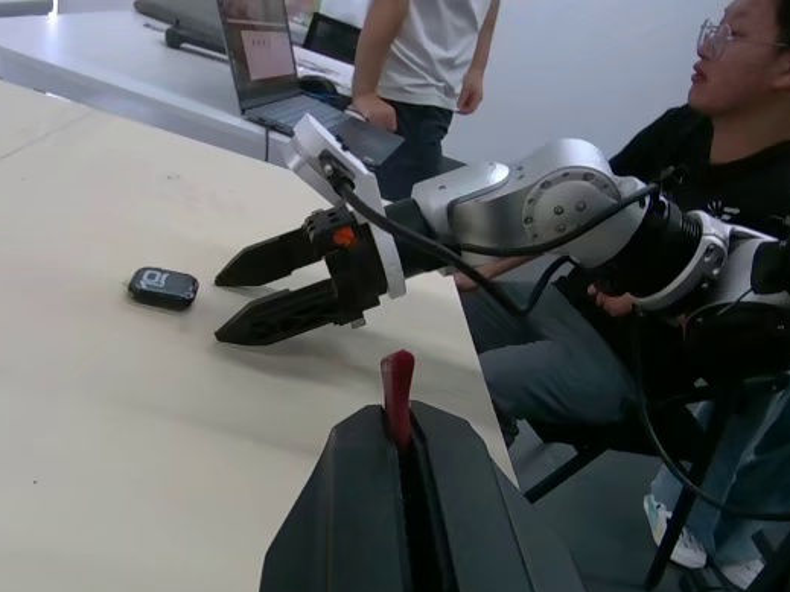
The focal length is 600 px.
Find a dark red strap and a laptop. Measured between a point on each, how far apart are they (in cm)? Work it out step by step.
Dark red strap: at (399, 364), depth ≈ 8.4 cm
Laptop: at (267, 69), depth ≈ 108.1 cm
Difference across the image ≈ 55.7 cm
Depth difference = 108.1 - 8.4 = 99.7 cm
Distance = √(difference across the image² + depth difference²) = √(55.7² + 99.7²) = 114.2 cm
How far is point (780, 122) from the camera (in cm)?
89.1
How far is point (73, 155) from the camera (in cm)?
52.0
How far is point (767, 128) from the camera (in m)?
0.90
